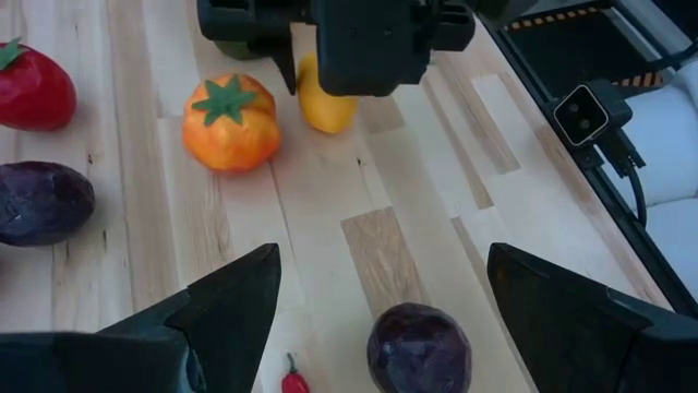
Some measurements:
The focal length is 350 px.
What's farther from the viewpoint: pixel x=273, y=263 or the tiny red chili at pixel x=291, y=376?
the tiny red chili at pixel x=291, y=376
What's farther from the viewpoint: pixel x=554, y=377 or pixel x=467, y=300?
pixel x=467, y=300
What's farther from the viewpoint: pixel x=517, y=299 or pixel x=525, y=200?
pixel x=525, y=200
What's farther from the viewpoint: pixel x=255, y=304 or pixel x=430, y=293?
pixel x=430, y=293
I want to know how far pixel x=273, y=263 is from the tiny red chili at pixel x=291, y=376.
0.171 meters
